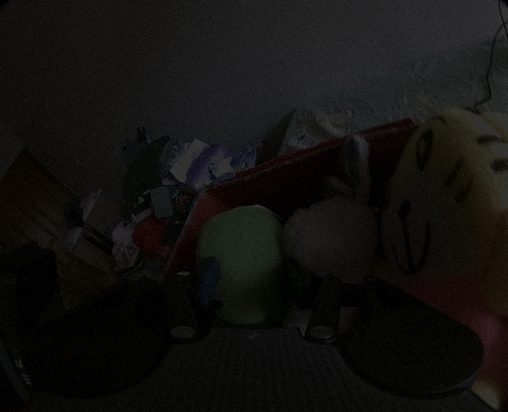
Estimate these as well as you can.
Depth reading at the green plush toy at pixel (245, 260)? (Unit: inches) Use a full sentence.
The camera sees the green plush toy at pixel (245, 260) at a depth of 4.8 inches.
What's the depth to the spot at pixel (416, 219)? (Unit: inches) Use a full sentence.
The distance between the camera and the spot at pixel (416, 219) comes out to 3.6 inches.
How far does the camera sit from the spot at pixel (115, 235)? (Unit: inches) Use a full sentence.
From the lens, the spot at pixel (115, 235) is about 27.2 inches away.
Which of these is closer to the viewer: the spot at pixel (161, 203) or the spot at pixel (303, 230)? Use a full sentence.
The spot at pixel (161, 203) and the spot at pixel (303, 230) differ in depth, and the closer of them is the spot at pixel (303, 230).
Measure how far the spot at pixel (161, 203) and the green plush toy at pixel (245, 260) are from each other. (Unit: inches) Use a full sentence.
A string stretched from the spot at pixel (161, 203) to the green plush toy at pixel (245, 260) would measure 19.8 inches.
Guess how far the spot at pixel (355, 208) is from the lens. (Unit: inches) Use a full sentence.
The camera is separated from the spot at pixel (355, 208) by 5.4 inches.
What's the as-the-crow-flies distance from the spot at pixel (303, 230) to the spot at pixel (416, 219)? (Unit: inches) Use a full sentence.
The spot at pixel (303, 230) and the spot at pixel (416, 219) are 2.5 inches apart.
